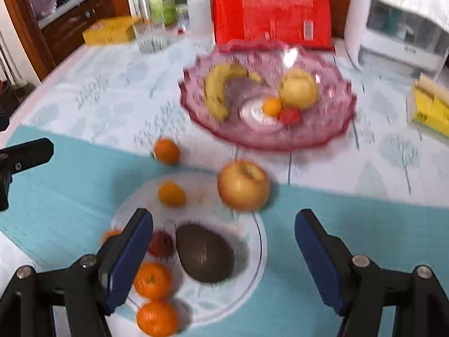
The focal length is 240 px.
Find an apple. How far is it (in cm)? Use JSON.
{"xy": [243, 184], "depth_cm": 26.1}
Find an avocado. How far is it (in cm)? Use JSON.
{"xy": [205, 252], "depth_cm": 22.3}
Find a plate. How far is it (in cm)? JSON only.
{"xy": [254, 266], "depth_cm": 25.7}
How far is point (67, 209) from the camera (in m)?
0.306
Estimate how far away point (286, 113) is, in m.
0.364
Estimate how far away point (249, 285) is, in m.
0.243
